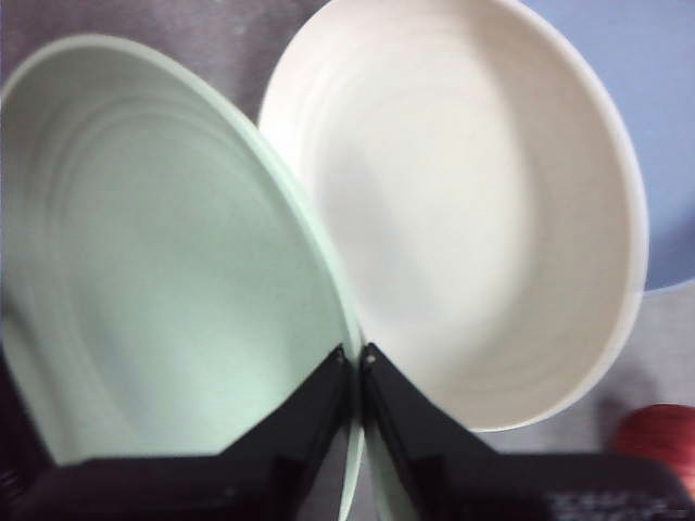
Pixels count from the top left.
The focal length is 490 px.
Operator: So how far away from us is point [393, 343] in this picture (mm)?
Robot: 276 mm
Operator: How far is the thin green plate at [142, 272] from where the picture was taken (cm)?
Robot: 19.2 cm
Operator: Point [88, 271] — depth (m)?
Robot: 0.204 m
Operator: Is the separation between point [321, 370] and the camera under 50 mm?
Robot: no
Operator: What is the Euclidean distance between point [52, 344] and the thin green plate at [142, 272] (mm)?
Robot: 67 mm
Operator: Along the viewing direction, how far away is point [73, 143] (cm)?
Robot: 18.3 cm
